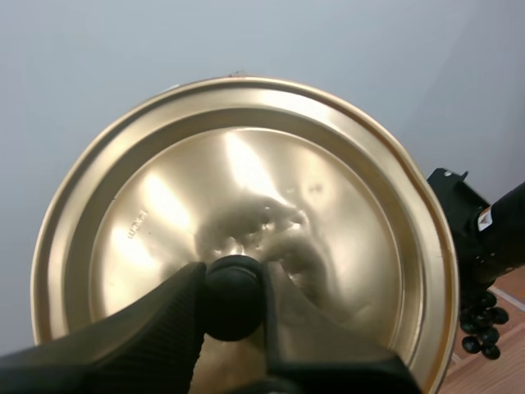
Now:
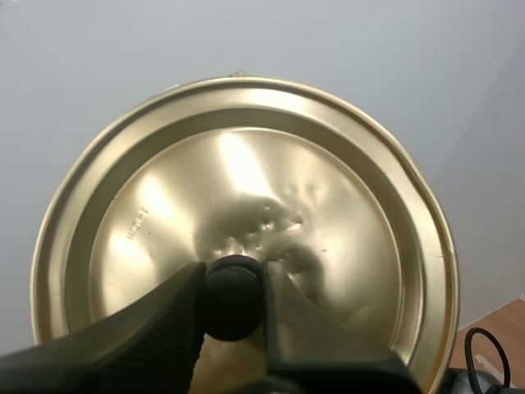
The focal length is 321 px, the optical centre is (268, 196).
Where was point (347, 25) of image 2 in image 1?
out of view
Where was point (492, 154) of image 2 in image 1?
[446, 130]
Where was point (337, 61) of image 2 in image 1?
[292, 17]
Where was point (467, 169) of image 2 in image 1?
[422, 145]
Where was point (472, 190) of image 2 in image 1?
[426, 167]
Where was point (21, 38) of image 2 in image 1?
out of view
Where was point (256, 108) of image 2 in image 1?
moved
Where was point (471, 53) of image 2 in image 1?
[430, 22]
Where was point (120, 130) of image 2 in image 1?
moved
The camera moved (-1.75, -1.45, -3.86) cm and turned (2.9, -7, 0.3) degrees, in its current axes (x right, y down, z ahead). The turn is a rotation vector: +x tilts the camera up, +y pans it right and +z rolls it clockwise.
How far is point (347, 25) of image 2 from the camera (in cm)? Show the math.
Same point in image 1: out of view, so can't triangulate
Depth by eye: about 39.8 cm
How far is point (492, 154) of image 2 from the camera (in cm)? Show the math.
Same point in image 1: (446, 130)
Lens distortion: small
With the camera's turn undone = (446, 130) rotated by (-2.9, 7, -0.3) degrees = (499, 141)
Disparity in y = 141 - 154 = -13 px
Pixels from centre = 141 - 196 = -55 px
Depth = (focal length * move down - pixels from centre * move ahead) / disparity = (321 * (-1.45) - (-55) * (-3.86)) / (-13) = (-465.45 - 212.3) / (-13) = -677.75 / (-13) = 52.1 cm
